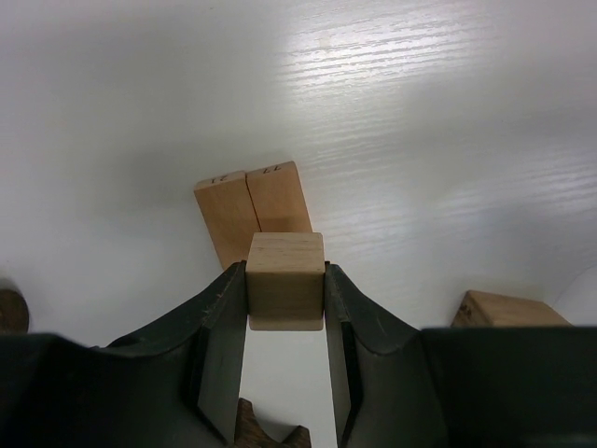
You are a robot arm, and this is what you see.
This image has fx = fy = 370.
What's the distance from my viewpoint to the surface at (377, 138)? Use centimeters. About 18.2 cm.
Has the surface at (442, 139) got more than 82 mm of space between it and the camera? yes
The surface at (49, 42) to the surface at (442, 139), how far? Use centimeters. I get 18.3 cm.
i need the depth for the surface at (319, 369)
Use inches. Depth: 9.3 in.
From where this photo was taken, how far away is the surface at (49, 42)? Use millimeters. About 150 mm.
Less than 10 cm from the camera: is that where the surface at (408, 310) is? no
